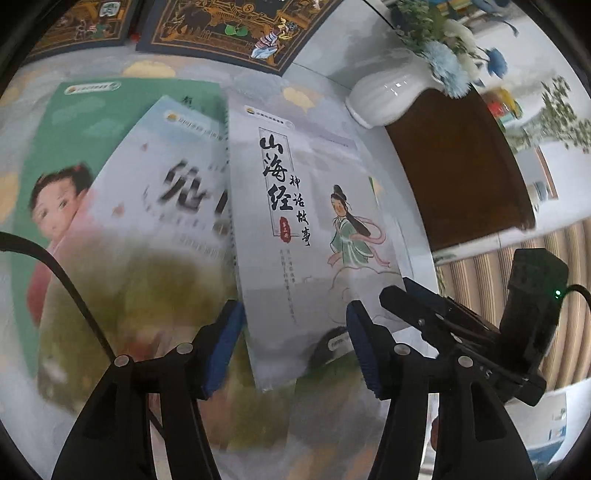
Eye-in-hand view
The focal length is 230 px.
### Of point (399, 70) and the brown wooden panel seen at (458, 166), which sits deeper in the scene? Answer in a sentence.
The brown wooden panel seen at (458, 166) is the farther one.

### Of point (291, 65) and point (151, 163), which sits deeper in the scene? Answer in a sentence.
Point (291, 65) is the farther one.

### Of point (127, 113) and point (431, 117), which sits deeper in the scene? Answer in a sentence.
Point (431, 117) is the farther one.

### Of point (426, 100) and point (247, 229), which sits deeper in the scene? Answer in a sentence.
Point (426, 100) is the farther one.

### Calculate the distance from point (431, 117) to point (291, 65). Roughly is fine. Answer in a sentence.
That's roughly 29cm.

